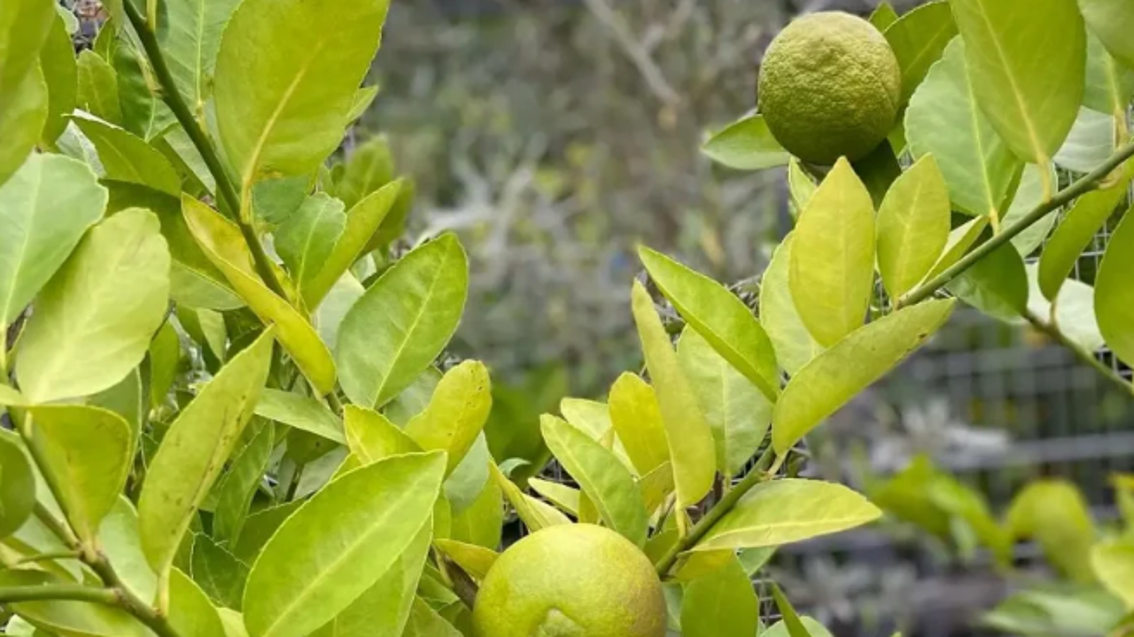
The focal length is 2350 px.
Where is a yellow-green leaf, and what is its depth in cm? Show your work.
Pixel: (834, 256)
Edges: (825, 346), (843, 159)
Apparent size = √((843 − 825)² + (346 − 159)²) = 188 px
Actual size ≈ 5.7 cm
Depth = focal length × actual size ÷ apparent size = 2350 × 5.7 ÷ 188 = 71.2 cm
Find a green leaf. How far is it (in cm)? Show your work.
Pixel: (199, 451)
Edges: (145, 555), (266, 330)
Apparent size = √((266 − 145)² + (555 − 330)²) = 255 px
Actual size ≈ 6.7 cm
Depth = focal length × actual size ÷ apparent size = 2350 × 6.7 ÷ 255 = 61.7 cm
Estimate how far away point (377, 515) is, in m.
0.643
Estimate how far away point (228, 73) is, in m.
0.697
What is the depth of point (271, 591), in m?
0.640
